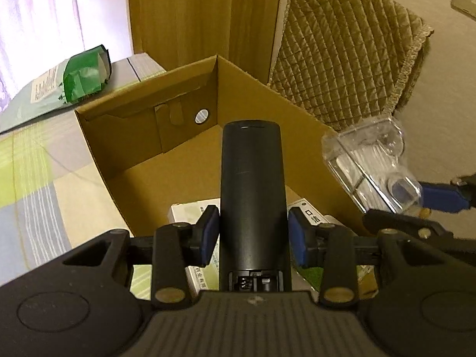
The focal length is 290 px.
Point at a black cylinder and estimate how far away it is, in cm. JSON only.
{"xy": [254, 249], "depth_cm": 13.6}
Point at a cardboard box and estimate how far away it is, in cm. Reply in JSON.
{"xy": [155, 159], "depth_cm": 41.0}
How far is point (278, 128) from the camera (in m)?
0.186
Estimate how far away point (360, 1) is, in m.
0.619
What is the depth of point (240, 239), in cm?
14.0
